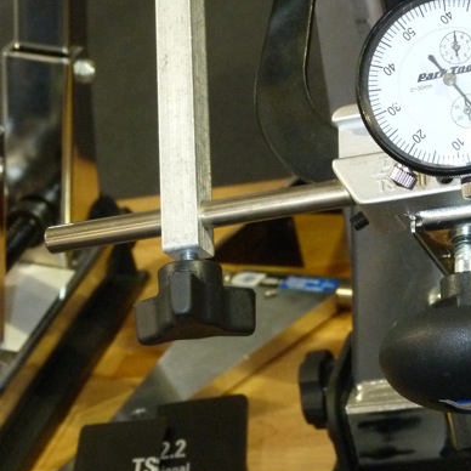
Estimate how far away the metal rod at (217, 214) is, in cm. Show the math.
Edges: (44, 243), (349, 192)
Actual span ~ 10.7 cm
Apparent span = sqrt((349 - 44)**2 + (243 - 192)**2) = 309 px
Focal length ~ 1600 px
Distance from the camera = focal length * actual span / apparent span = 1600 * 10.7 / 309 = 55.4 cm
